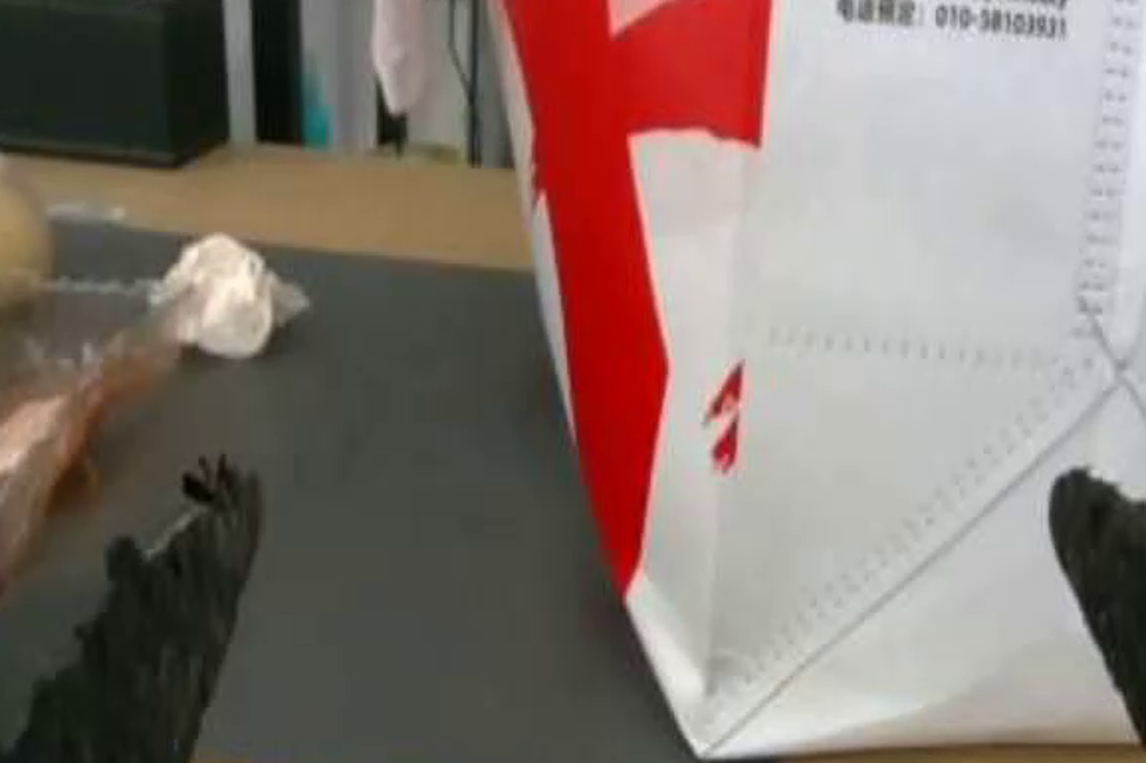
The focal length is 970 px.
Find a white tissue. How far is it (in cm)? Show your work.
Location: (225, 300)
Opposite edges: (177, 262), (268, 339)
Size in pixels = √((268 - 177)² + (339 - 262)²) = 119 px
True size ≈ 5.7 cm
Distance from the camera = focal length × true size / size in pixels = 970 × 5.7 / 119 = 46.5 cm
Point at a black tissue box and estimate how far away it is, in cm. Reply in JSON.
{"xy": [26, 68], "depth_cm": 74.0}
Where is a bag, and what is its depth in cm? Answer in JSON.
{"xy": [986, 141], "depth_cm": 23.2}
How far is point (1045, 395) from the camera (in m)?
0.25
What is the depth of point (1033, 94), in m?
0.23
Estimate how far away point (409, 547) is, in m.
0.36
